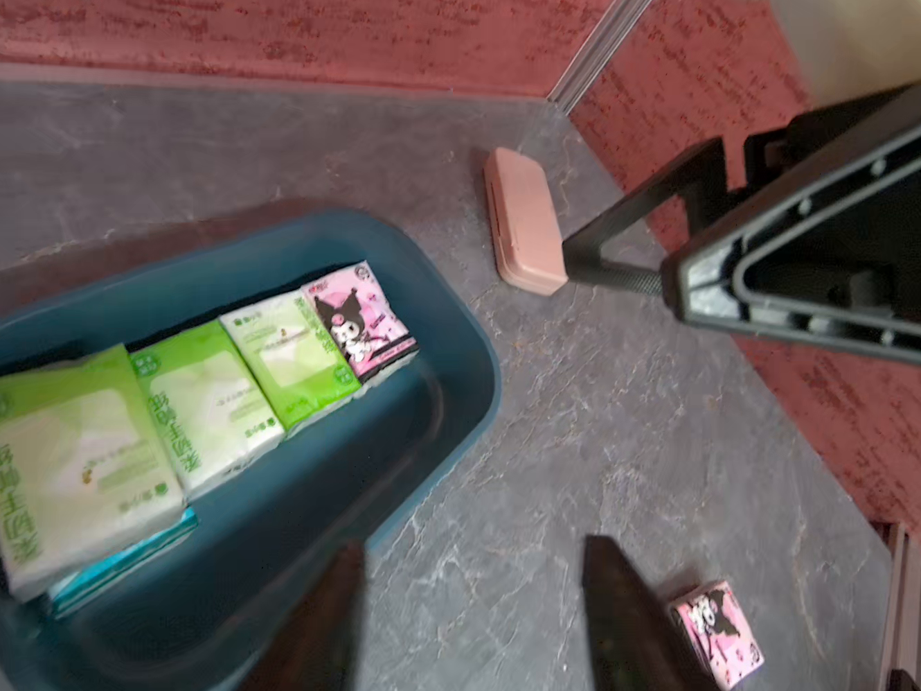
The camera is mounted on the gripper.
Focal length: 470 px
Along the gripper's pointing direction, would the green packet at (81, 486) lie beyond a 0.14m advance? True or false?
false
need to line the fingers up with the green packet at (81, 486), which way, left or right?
left
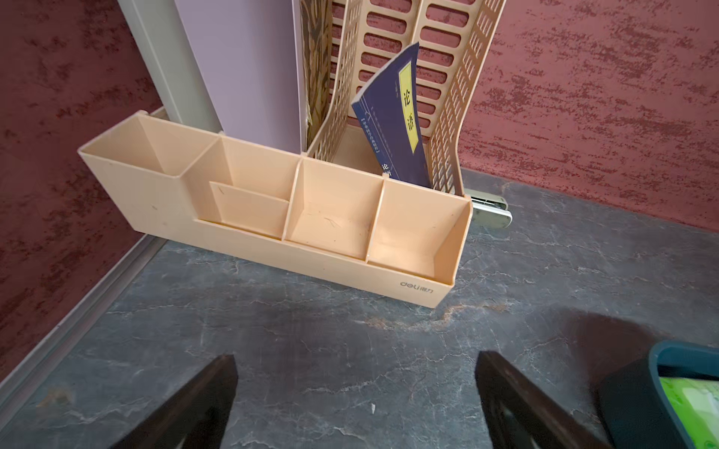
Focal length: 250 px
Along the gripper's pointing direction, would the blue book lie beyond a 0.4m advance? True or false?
false
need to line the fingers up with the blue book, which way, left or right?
right
